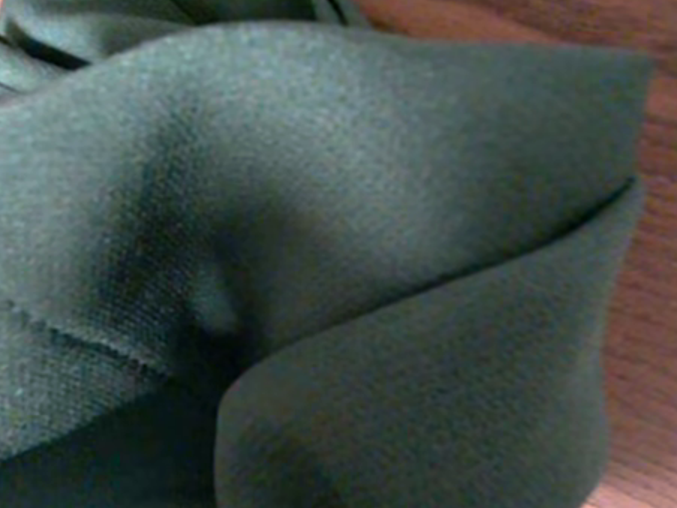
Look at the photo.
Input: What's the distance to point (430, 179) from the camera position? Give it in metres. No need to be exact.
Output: 0.06
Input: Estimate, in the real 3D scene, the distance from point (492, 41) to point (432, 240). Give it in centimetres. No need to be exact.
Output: 5
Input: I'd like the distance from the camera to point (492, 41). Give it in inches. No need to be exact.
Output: 3
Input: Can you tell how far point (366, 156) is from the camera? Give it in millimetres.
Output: 62
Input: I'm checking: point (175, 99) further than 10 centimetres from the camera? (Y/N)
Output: N.
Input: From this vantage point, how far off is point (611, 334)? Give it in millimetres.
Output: 90
